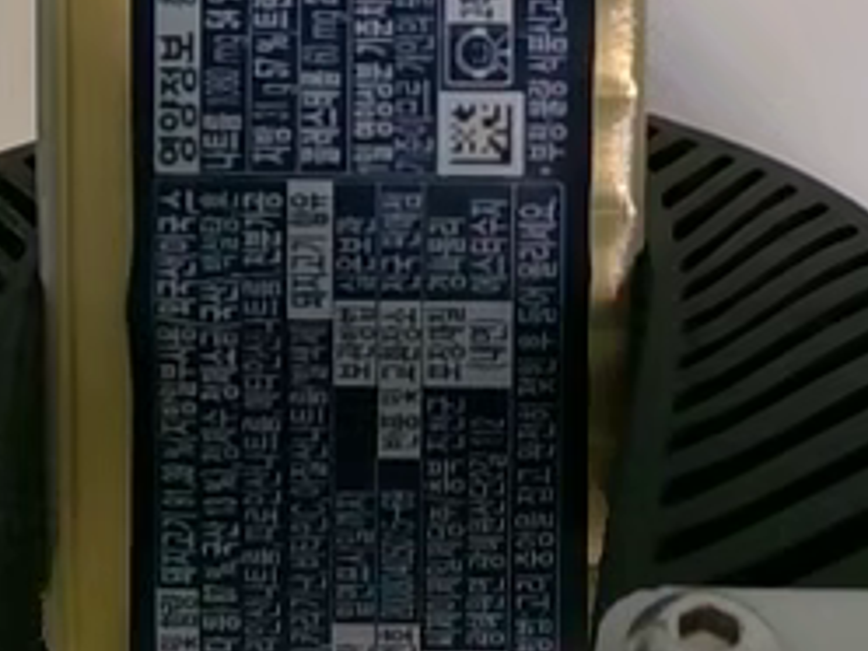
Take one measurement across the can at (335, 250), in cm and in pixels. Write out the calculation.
Actual span ≈ 4.5 cm
Endpoints: (43, 250), (635, 250)
Span in the image = 635 - 43 = 592 px
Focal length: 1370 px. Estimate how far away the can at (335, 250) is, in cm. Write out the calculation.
Depth = focal length * actual span / span in the image = 1370 * 4.5 / 592 = 10.4 cm
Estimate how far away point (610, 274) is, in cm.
10.6
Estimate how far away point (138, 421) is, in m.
0.10
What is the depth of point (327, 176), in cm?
10.5
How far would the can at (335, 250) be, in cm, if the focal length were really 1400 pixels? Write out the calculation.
Depth = focal length * actual span / span in the image = 1400 * 4.5 / 592 = 10.6 cm
